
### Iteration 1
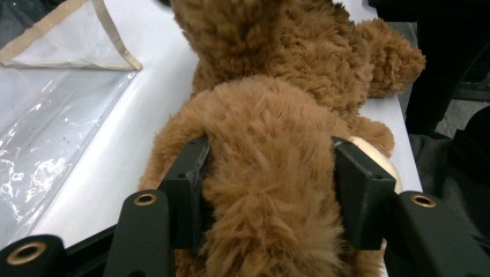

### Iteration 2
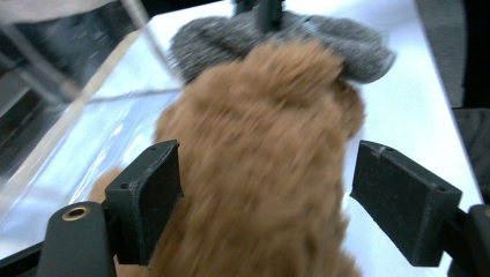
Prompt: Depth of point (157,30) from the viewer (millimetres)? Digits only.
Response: 525

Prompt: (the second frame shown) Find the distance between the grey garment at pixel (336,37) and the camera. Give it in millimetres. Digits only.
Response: 178

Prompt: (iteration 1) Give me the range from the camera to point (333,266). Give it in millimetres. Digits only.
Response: 77

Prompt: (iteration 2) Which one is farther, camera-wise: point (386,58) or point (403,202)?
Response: point (386,58)

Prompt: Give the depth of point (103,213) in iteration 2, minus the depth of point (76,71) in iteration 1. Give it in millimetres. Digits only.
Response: -260

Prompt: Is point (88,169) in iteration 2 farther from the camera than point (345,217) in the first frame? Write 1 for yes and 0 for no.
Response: 1

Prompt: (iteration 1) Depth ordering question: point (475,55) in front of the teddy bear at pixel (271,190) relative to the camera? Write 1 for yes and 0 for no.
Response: 0

